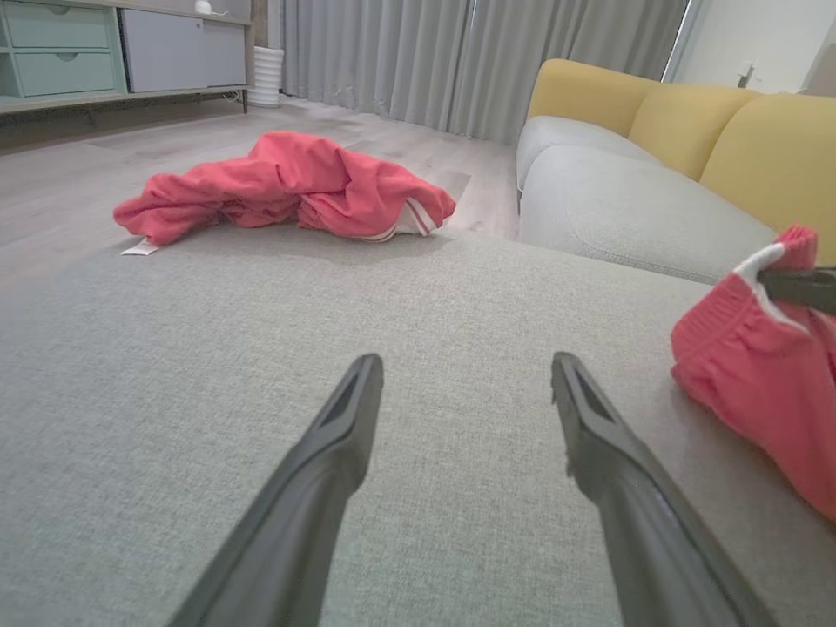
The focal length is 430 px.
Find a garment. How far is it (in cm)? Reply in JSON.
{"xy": [350, 194], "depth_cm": 35.3}
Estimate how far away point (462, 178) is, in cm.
226.6
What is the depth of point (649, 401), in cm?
26.4
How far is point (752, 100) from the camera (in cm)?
139.0
